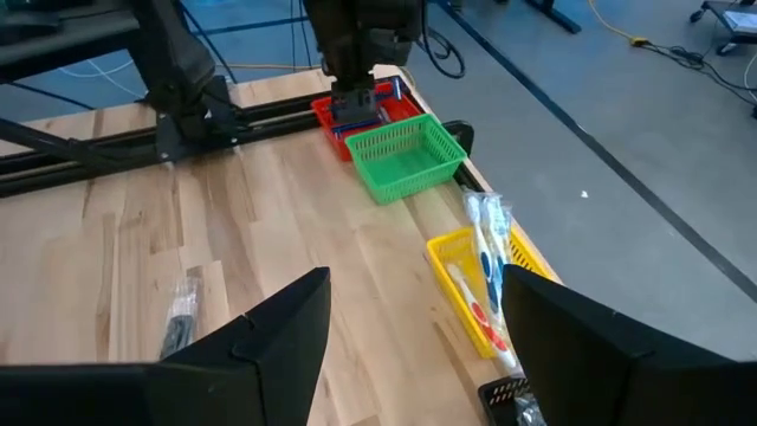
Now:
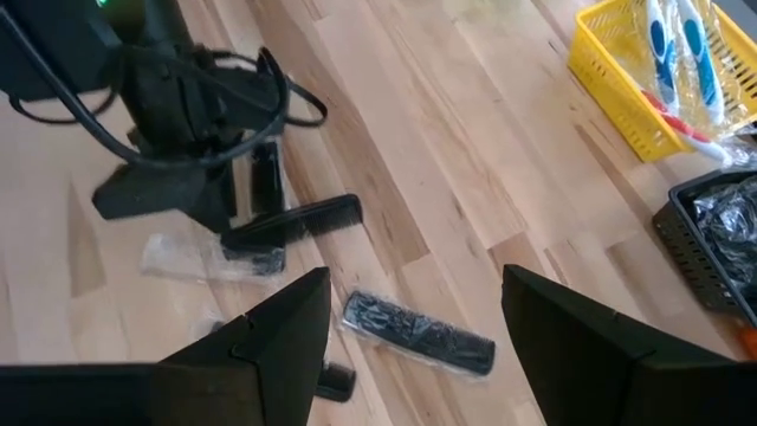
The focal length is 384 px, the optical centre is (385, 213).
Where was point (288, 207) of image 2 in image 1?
hidden
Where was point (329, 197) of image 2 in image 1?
hidden
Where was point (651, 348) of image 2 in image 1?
on the gripper
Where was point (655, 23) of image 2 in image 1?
[483, 253]
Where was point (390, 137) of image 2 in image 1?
hidden
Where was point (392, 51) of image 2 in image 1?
[303, 251]
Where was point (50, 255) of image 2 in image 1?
out of view
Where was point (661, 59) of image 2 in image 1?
[489, 280]
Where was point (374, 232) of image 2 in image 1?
hidden
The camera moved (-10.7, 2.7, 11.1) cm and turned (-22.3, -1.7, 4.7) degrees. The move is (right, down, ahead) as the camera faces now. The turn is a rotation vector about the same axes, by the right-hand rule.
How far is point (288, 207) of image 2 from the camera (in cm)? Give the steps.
In image 1: hidden, so can't triangulate
Depth by eye: about 35.1 cm
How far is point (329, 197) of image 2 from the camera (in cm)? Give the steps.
In image 1: hidden, so can't triangulate
Depth by eye: about 35.2 cm
